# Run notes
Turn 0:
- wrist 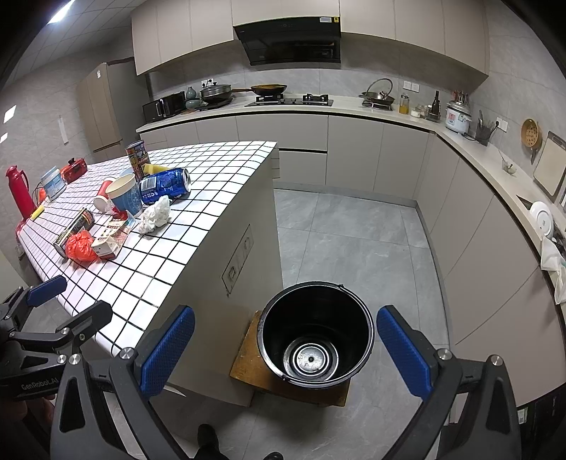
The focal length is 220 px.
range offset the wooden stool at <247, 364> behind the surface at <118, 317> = 357mm
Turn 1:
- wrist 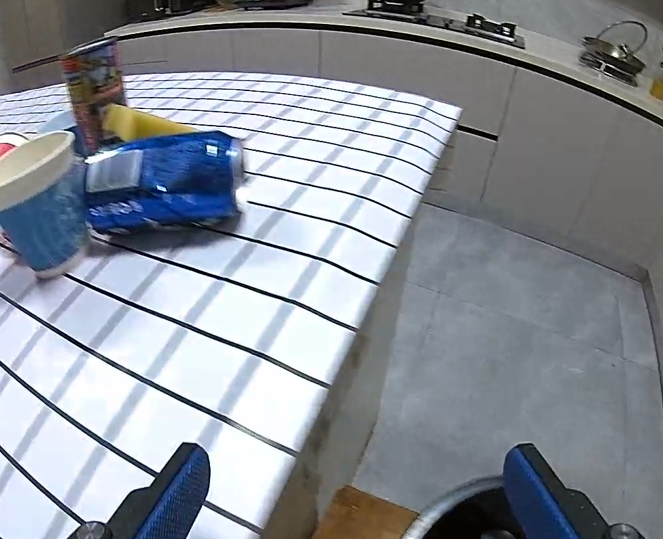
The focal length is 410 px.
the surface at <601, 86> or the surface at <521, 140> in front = The surface at <601, 86>
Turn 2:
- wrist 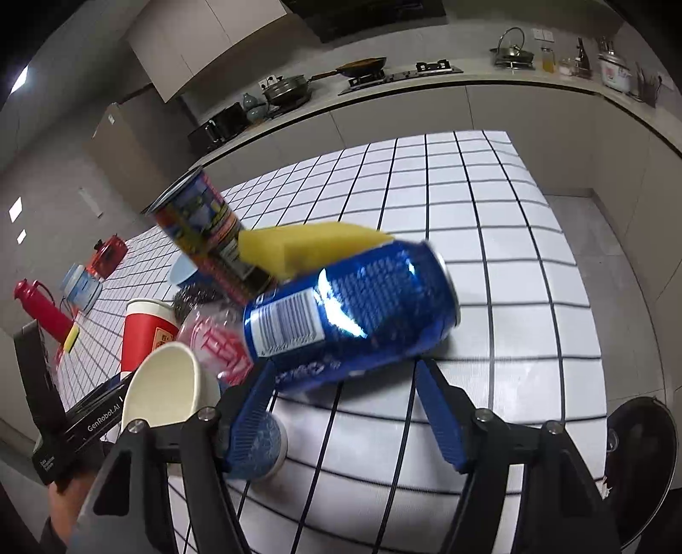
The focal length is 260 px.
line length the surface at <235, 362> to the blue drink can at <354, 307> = 95mm
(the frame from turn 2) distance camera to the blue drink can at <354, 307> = 122mm
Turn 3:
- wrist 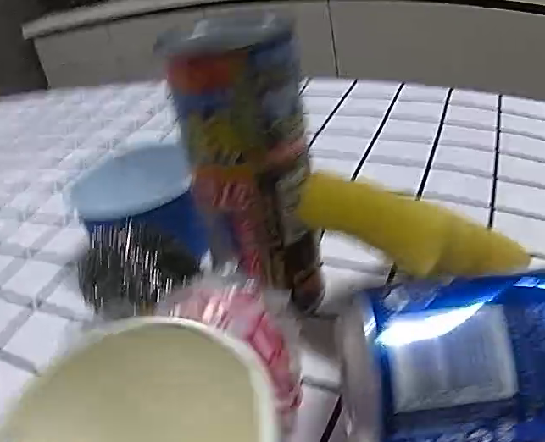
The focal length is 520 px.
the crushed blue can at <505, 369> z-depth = 135mm
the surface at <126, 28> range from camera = 1829mm
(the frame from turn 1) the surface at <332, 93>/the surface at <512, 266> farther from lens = The surface at <512, 266>
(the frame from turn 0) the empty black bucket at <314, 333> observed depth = 615mm
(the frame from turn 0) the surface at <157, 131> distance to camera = 1822mm
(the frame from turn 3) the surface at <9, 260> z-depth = 326mm
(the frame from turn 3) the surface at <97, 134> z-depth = 491mm
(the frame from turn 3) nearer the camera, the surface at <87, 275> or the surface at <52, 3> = The surface at <87, 275>
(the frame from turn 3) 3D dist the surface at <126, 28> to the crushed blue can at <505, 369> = 1961mm
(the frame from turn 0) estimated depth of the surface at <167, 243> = 328mm
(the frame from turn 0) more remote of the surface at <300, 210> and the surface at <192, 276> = The surface at <300, 210>
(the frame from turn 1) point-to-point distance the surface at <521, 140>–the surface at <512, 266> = 526mm
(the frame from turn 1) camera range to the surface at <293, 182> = 325mm
